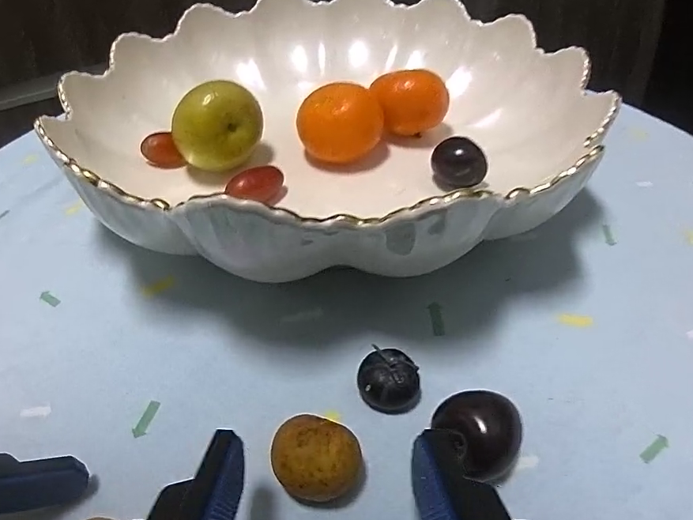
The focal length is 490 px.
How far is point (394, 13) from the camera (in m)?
0.301
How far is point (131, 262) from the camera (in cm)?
21.6
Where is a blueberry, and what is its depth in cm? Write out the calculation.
Pixel: (388, 381)
Edge pixels: (388, 348), (388, 412)
Size in the image = 412 - 348 = 64 px
Actual size ≈ 2.1 cm
Depth = focal length · actual size / size in the image = 490 · 2.1 / 64 = 16.1 cm
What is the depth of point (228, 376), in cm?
17.2
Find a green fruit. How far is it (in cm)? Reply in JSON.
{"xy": [216, 124], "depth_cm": 21.9}
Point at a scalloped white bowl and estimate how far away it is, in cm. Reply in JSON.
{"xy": [304, 239], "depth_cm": 14.0}
